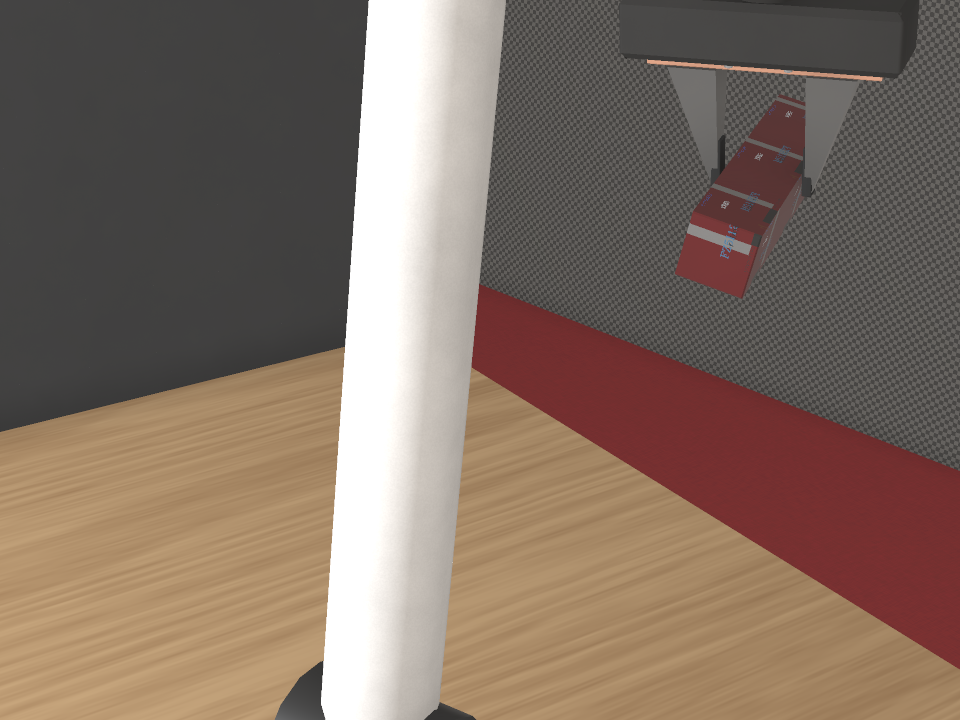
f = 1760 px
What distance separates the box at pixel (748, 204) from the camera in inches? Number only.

38.1

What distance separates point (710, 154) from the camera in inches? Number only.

40.6

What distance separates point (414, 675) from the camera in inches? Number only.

30.3

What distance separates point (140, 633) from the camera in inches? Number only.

41.6

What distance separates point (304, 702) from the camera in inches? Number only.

31.5

